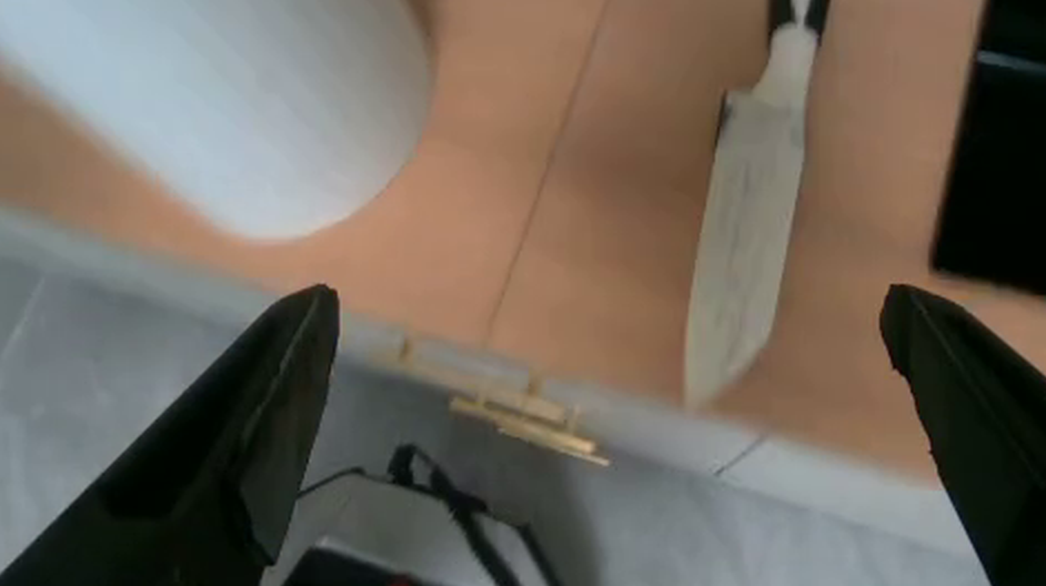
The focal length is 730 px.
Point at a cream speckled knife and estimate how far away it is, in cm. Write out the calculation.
Location: (751, 211)
Endpoints: (716, 156), (801, 172)
Span in the image = √((801 - 716)² + (172 - 156)²) = 86 px
Actual span ≈ 4.5 cm
Depth = focal length · actual span / span in the image = 730 · 4.5 / 86 = 38.2 cm
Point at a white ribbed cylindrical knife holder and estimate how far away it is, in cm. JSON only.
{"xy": [187, 76], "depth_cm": 26.7}
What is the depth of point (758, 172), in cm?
38.5
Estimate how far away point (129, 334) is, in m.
1.379
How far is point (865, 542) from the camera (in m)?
1.074
